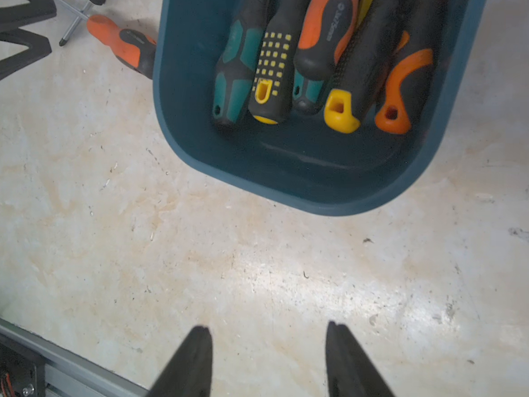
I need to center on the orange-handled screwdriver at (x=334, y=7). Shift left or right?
right
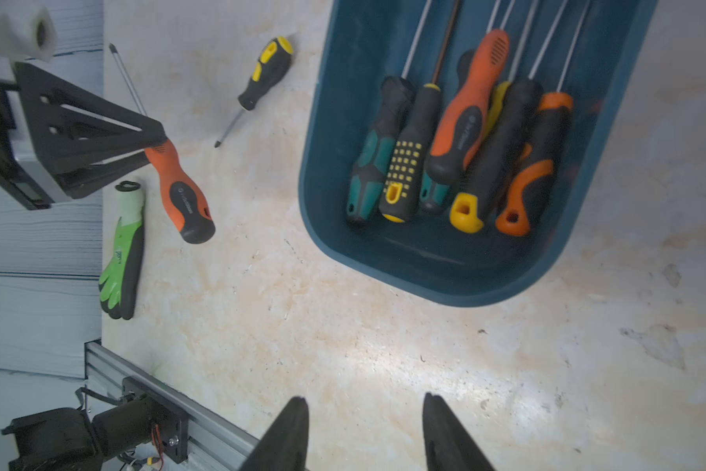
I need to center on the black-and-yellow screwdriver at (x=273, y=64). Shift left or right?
left
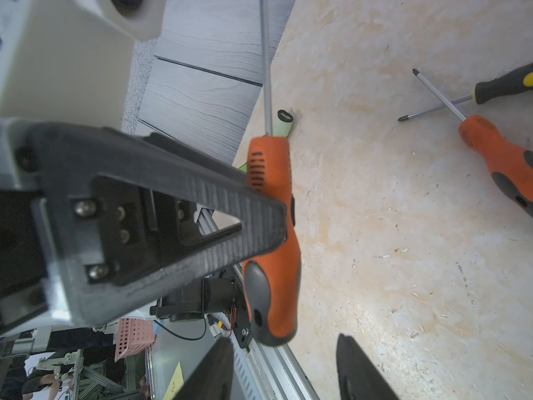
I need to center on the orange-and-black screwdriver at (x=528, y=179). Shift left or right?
right
